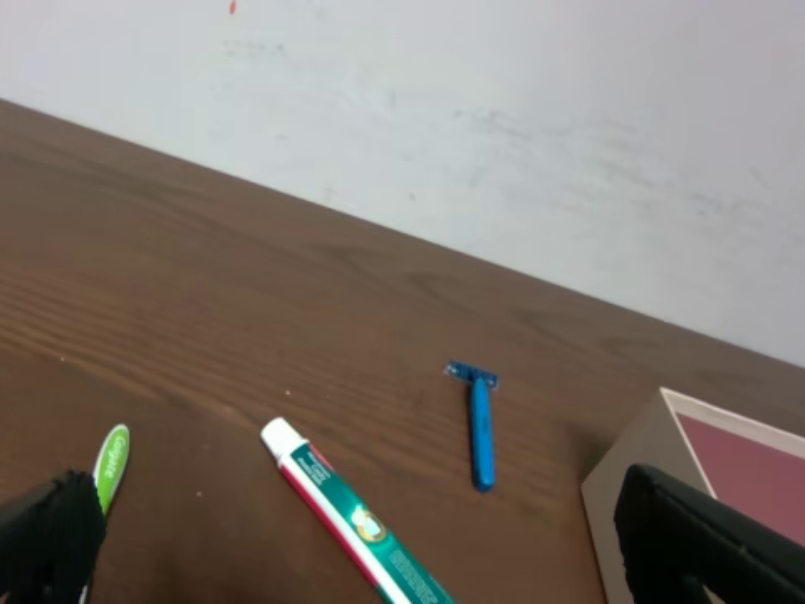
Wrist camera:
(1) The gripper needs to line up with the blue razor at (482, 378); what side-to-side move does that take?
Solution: Right: 0.100 metres.
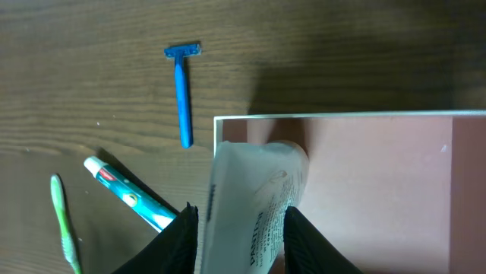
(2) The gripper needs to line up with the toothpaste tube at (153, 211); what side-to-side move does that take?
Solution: Left: 0.103 metres.
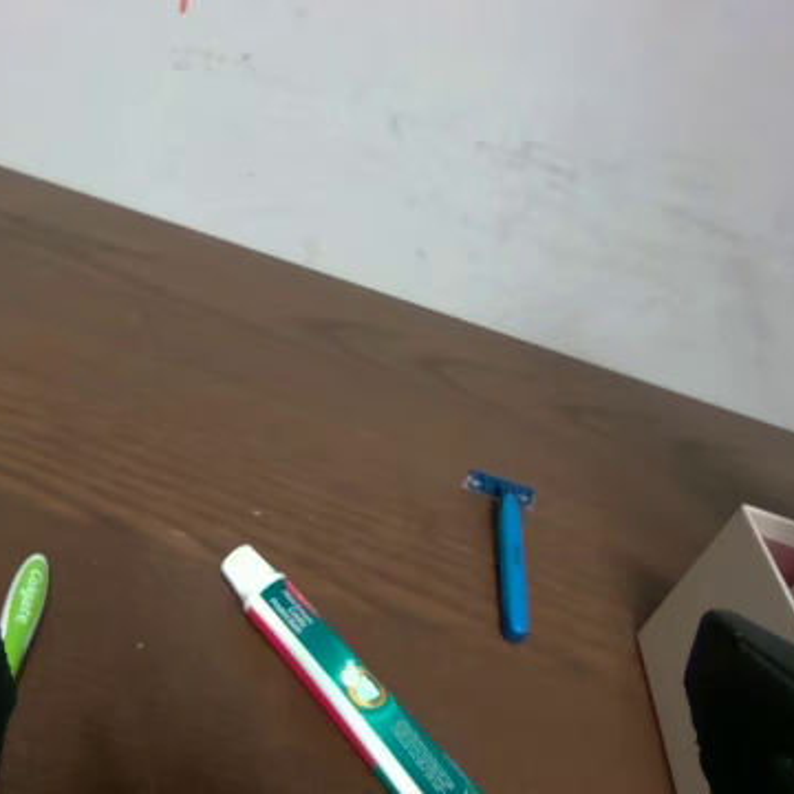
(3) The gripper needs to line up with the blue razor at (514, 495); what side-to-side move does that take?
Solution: Right: 0.103 metres.
